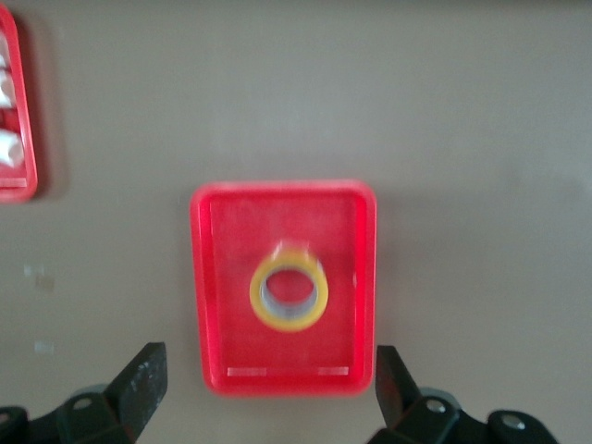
- Lateral offset direction of the tray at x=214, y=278 relative to the TCP: left or right?
- left
- The tray — how far ahead of the fingertips along the approach axis?
- 38.6 centimetres
